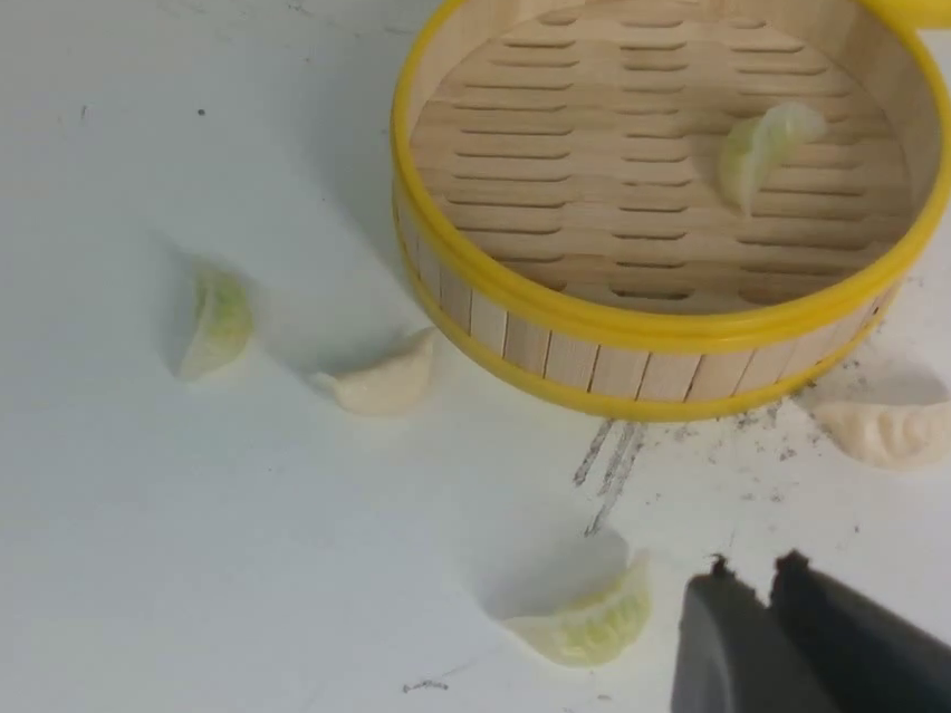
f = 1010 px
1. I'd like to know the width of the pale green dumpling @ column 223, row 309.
Close to 2.5 cm.
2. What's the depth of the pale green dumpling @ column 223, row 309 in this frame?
About 45.0 cm from the camera.
